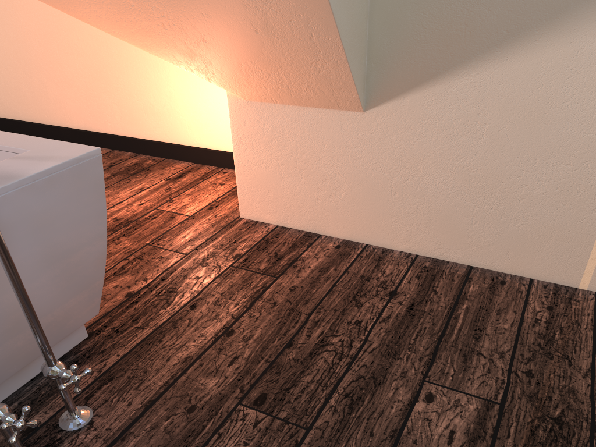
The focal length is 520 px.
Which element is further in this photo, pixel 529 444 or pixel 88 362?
pixel 88 362

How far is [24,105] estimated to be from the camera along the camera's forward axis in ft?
11.6

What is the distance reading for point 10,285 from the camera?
1191 millimetres

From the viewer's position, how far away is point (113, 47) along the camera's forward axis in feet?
9.63

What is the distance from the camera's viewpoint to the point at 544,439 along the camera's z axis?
1292mm

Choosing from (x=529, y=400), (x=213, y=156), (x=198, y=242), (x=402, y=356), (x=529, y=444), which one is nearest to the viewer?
(x=529, y=444)

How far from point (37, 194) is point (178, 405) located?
0.67 m

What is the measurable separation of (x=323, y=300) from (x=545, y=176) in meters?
0.84

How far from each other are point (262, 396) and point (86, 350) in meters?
0.60

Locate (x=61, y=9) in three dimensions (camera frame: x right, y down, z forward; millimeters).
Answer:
(-875, -867, 1907)

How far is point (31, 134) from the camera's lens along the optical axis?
3.62m

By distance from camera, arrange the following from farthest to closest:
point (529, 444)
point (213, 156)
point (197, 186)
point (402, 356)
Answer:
point (213, 156), point (197, 186), point (402, 356), point (529, 444)

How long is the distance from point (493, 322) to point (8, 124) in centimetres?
354

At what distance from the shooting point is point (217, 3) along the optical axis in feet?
5.21

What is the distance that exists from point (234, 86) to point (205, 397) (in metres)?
1.17

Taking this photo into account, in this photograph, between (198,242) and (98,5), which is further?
(198,242)

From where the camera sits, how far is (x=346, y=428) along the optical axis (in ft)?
4.40

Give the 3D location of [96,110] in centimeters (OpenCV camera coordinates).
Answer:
(-127, -84, 325)

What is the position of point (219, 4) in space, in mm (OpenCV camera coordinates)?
(-241, -738, 1588)

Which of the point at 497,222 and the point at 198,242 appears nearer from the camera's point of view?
the point at 497,222

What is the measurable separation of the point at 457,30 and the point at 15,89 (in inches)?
122

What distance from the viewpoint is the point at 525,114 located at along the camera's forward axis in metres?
1.61

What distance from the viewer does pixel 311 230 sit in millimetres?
2248
